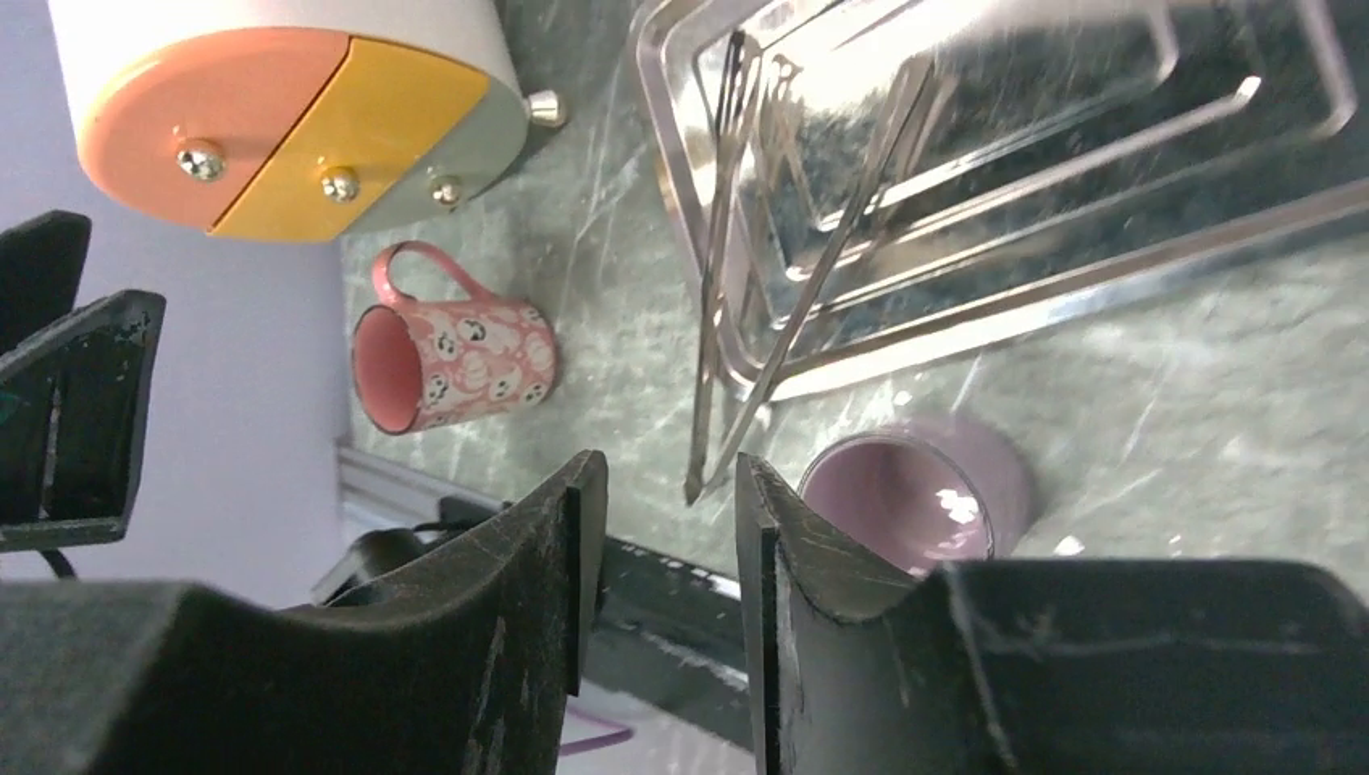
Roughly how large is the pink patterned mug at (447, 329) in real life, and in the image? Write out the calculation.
Actual size ≈ 12.9 cm
Edges: (353, 349), (538, 310)
Apparent size = √((538 − 353)² + (349 − 310)²) = 189 px
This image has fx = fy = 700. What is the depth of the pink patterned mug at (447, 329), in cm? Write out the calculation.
Depth = focal length × actual size / apparent size = 700 × 12.9 / 189 = 47.8 cm
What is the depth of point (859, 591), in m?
0.075
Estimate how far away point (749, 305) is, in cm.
42.4
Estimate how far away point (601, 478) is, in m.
0.137
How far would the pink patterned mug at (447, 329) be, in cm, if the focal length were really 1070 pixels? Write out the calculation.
Depth = focal length × actual size / apparent size = 1070 × 12.9 / 189 = 73.0 cm
